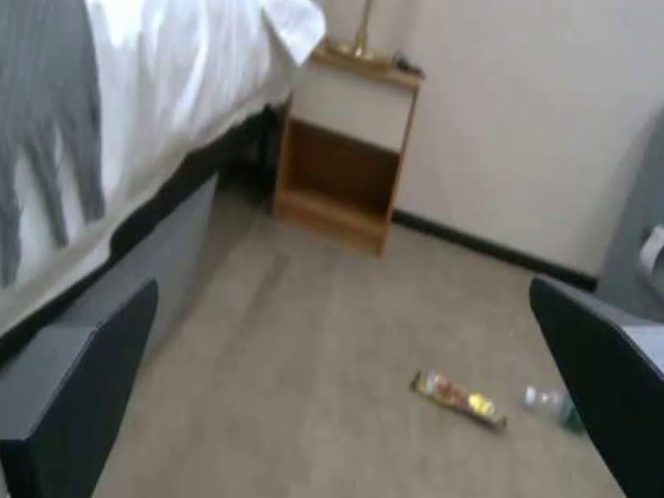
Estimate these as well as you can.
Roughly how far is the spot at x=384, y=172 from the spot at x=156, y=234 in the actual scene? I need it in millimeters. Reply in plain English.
In the real scene, the spot at x=384, y=172 and the spot at x=156, y=234 are separated by 1061 mm, point to point.
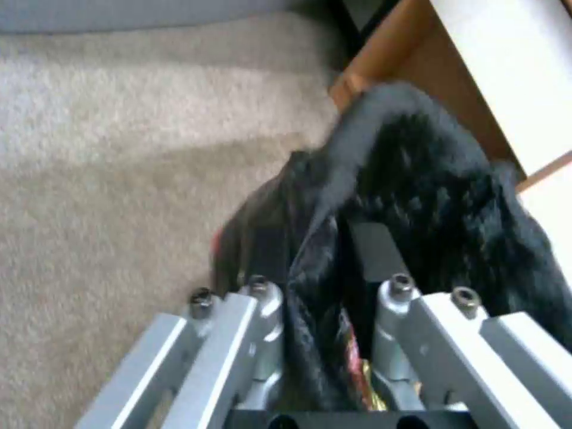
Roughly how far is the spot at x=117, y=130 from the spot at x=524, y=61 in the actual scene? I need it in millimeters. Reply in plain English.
In the real scene, the spot at x=117, y=130 and the spot at x=524, y=61 are separated by 677 mm, point to point.
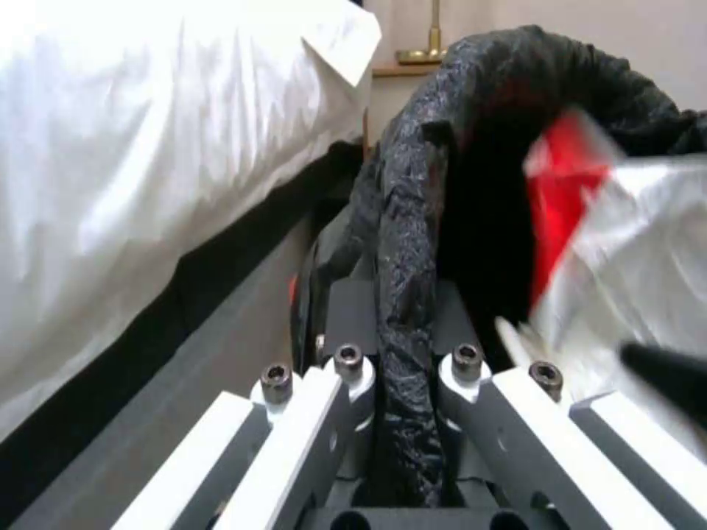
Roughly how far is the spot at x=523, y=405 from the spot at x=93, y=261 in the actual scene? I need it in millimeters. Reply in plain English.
In the real scene, the spot at x=523, y=405 and the spot at x=93, y=261 are separated by 379 mm, point to point.
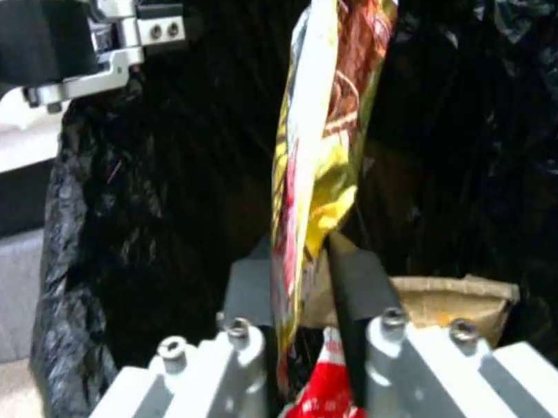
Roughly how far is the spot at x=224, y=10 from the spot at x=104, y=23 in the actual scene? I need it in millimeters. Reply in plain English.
In the real scene, the spot at x=224, y=10 and the spot at x=104, y=23 are separated by 77 mm, point to point.
